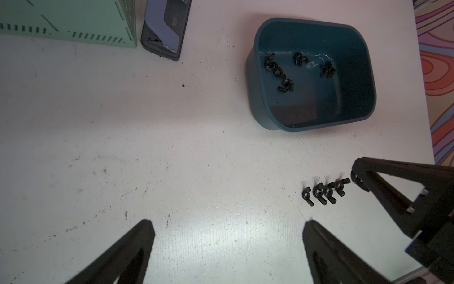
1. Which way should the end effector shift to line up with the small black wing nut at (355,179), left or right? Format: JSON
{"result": "right"}
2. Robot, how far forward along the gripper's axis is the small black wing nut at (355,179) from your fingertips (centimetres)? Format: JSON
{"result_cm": 11.8}
